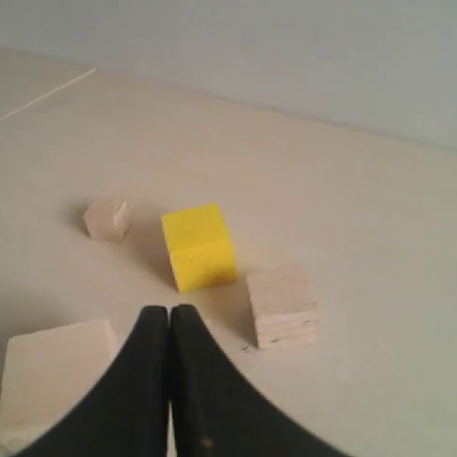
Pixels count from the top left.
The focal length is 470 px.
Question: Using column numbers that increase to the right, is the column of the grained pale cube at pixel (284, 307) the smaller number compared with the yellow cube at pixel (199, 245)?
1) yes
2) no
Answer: 2

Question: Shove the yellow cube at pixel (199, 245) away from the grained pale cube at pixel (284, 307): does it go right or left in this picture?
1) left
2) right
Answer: 1

